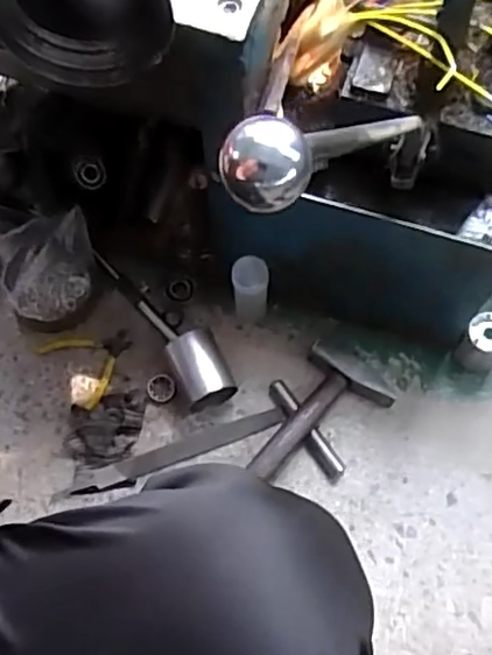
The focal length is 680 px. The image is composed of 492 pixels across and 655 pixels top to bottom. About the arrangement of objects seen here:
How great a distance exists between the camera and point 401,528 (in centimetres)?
82.3

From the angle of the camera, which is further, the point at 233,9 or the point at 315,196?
the point at 315,196

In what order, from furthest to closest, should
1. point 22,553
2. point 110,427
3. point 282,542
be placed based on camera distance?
point 110,427 > point 22,553 > point 282,542

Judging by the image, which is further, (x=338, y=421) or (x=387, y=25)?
(x=338, y=421)

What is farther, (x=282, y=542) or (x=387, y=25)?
(x=387, y=25)

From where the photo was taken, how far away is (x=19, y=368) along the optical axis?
35.73 inches

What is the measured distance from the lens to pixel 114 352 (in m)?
0.910

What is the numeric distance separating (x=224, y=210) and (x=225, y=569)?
1.733 ft

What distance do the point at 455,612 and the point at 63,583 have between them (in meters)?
0.598

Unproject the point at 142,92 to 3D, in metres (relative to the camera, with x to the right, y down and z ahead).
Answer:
(-0.095, -0.216, 0.645)

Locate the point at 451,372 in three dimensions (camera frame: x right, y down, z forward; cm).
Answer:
(27.4, 6.0, 89.9)

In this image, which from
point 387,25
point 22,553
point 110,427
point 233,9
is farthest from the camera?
point 110,427

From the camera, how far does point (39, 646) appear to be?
0.333 m

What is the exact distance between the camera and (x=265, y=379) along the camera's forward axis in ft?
2.921

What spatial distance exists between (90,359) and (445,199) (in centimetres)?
49.1

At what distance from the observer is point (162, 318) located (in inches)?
36.38

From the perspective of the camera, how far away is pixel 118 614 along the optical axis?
0.328m

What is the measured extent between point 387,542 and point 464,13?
576mm

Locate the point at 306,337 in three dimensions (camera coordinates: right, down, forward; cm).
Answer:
(8.0, 1.3, 90.6)

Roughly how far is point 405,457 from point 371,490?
0.200ft

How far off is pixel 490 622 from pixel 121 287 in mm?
631

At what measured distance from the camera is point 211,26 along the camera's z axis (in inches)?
21.92

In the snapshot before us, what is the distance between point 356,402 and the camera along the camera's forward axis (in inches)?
34.78
